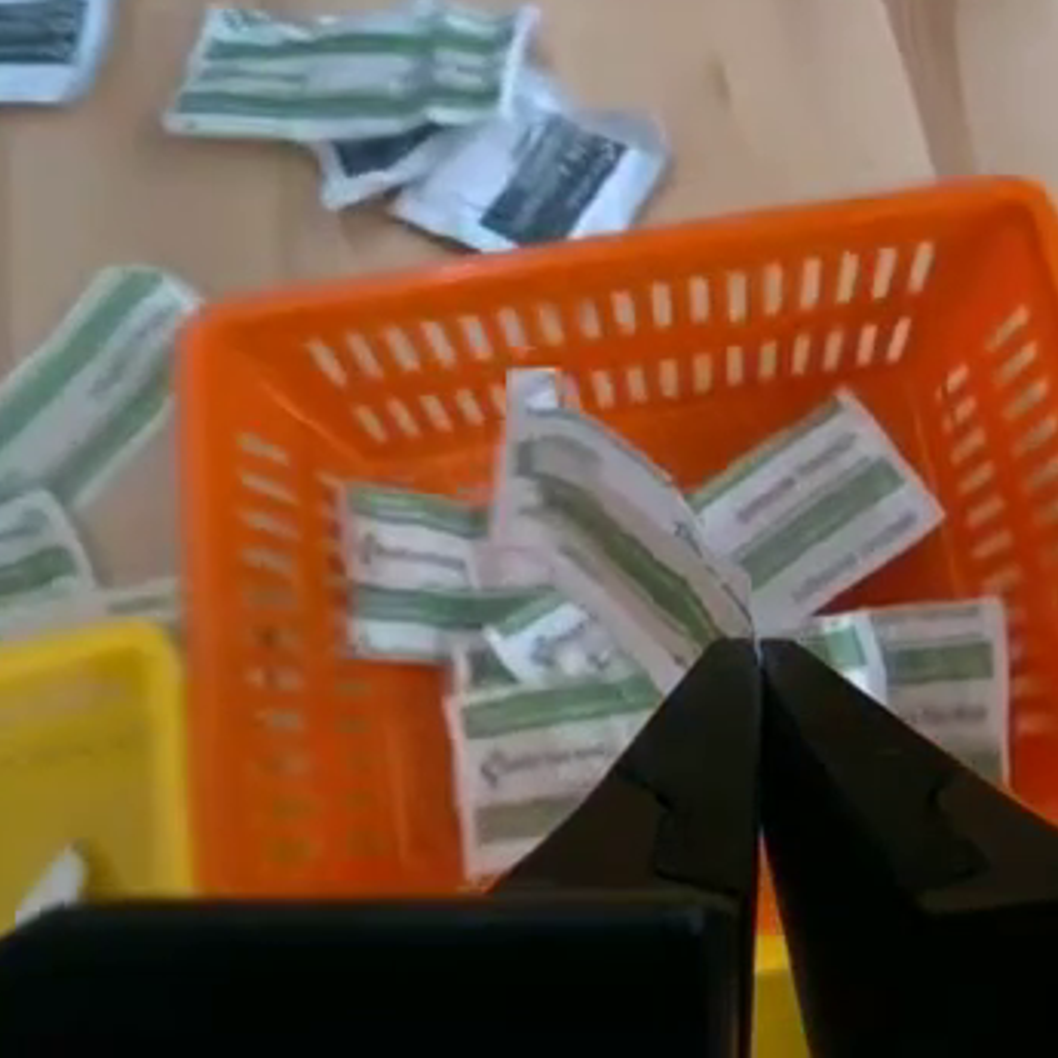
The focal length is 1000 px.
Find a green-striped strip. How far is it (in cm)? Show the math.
Pixel: (875, 479)
Endpoints: (749, 568), (894, 465)
Span in pixels = √((894 - 749)² + (568 - 465)²) = 178 px
Real span ≈ 3.6 cm
Distance = focal length · real span / span in pixels = 1000 · 3.6 / 178 = 20.2 cm
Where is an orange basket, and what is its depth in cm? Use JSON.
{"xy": [893, 295], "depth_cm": 19.2}
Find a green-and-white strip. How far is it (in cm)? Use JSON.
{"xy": [78, 409], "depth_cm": 22.3}
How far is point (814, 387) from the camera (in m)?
0.215
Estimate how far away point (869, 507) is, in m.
0.196
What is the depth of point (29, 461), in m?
0.220
